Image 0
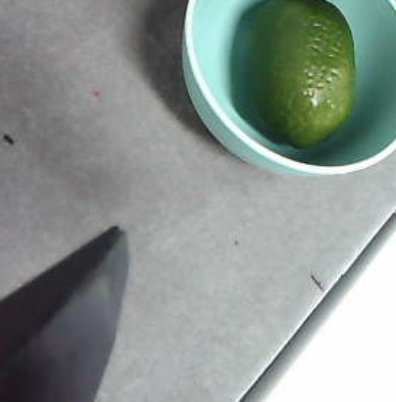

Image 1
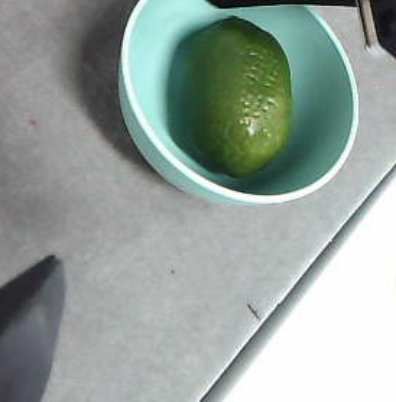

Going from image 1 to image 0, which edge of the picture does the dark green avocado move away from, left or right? left
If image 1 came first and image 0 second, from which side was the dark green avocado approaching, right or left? left
